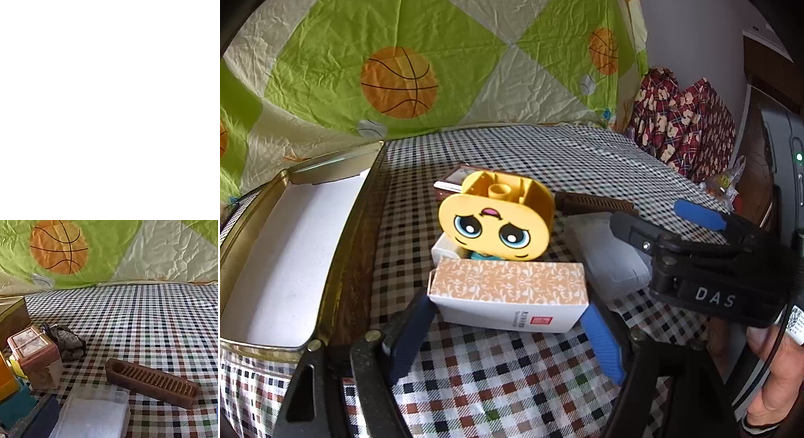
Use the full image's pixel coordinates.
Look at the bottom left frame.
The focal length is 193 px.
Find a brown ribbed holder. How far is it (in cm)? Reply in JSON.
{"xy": [150, 381], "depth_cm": 18.3}
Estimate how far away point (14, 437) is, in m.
0.064
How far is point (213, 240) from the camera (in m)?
0.429
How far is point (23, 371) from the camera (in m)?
0.159
